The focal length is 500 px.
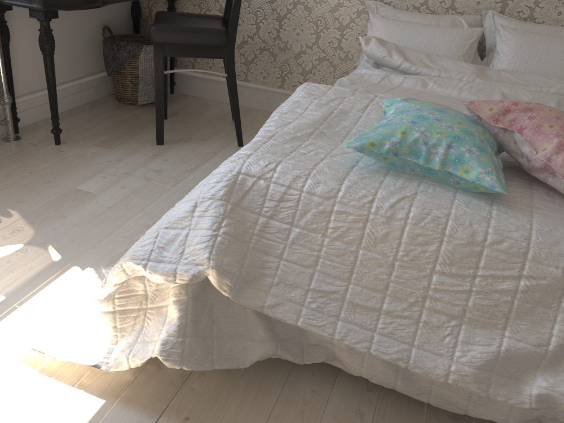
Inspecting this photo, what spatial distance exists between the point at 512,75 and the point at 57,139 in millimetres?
2083

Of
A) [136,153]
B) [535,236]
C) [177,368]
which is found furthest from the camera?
[136,153]

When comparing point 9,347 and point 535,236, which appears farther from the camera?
point 9,347

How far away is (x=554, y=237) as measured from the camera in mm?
1021

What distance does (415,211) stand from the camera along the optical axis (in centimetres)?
109

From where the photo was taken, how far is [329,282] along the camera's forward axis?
44.5 inches

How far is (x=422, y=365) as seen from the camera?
1.06 m

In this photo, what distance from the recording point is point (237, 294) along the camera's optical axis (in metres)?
1.11

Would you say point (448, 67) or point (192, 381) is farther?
point (448, 67)

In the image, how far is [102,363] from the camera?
1200 mm

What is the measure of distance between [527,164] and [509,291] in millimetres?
341

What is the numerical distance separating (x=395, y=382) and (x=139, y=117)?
213cm

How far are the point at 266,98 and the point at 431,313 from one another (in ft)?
7.16

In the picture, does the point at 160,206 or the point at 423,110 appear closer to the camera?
the point at 423,110

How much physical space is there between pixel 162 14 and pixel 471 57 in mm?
1536

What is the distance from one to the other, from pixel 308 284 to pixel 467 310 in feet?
1.11

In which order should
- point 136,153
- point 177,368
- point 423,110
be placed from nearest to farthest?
1. point 177,368
2. point 423,110
3. point 136,153

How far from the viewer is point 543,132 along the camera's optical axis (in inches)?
45.7

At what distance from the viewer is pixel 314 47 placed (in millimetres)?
2780

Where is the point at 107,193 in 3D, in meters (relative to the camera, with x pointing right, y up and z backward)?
(-0.70, 0.07, -2.01)

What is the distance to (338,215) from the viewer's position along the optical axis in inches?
44.3

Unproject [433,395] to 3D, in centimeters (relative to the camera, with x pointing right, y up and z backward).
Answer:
(35, -42, -118)

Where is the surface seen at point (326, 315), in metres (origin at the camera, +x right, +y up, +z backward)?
(0.10, -0.23, -1.12)
